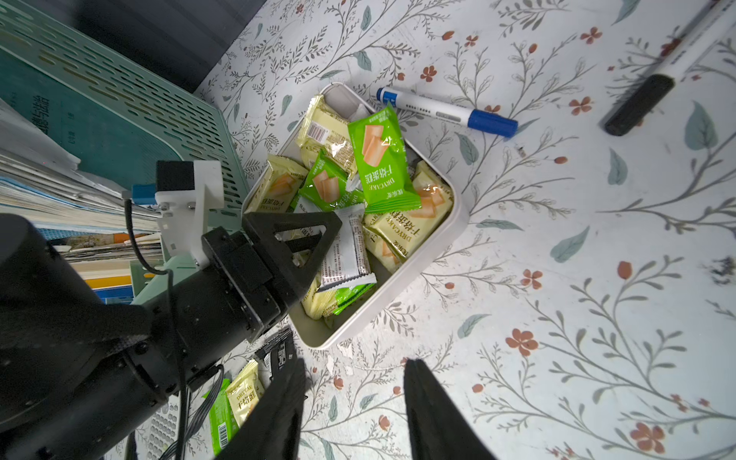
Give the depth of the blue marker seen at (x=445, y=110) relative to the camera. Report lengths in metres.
0.243
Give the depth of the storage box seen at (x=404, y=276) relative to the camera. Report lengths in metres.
0.217
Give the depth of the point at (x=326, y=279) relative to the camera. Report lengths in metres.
0.230
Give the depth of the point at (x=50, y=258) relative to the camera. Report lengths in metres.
0.119
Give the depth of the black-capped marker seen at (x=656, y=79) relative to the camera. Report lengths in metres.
0.174
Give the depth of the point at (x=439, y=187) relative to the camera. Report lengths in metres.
0.219
